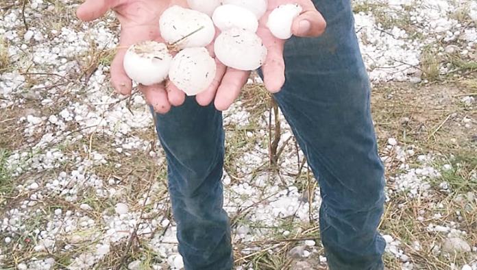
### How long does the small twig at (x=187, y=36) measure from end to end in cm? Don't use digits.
four centimetres

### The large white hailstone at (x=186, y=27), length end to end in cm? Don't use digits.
six centimetres

